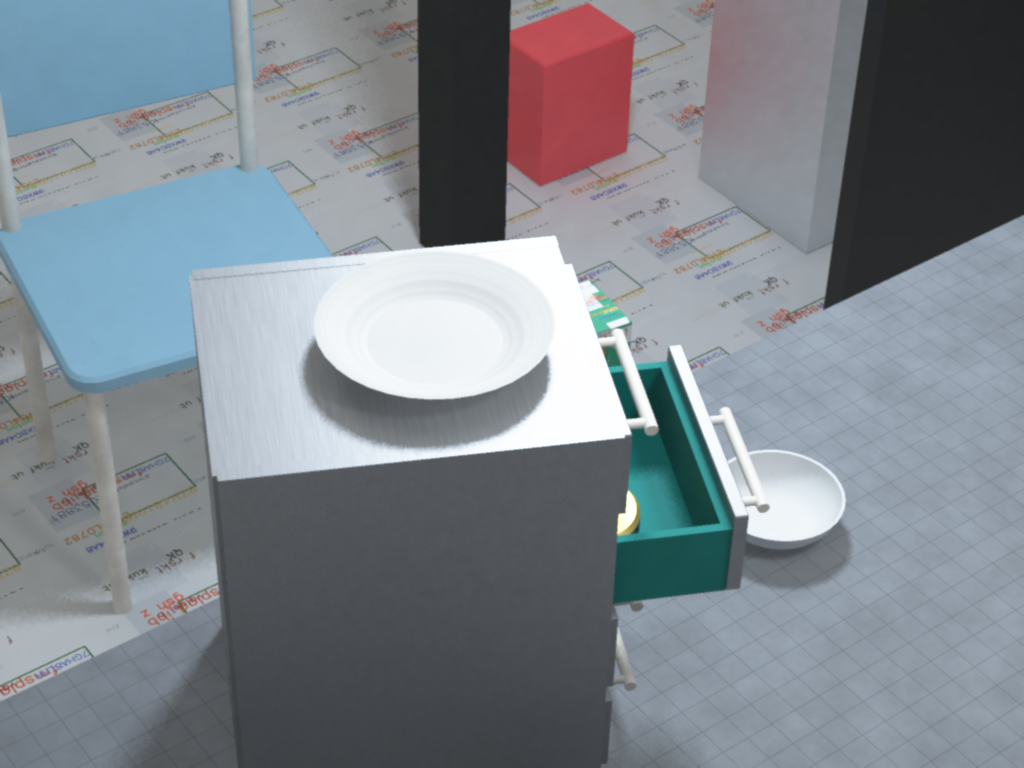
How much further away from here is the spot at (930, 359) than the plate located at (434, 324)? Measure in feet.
2.1
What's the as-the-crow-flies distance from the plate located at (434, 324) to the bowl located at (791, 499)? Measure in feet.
2.0
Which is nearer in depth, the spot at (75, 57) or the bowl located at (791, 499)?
bowl located at (791, 499)
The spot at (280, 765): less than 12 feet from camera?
Yes.
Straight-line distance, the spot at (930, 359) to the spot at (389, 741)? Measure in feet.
2.9
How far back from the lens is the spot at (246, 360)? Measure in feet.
5.5
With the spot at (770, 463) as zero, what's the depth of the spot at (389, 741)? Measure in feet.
-1.3
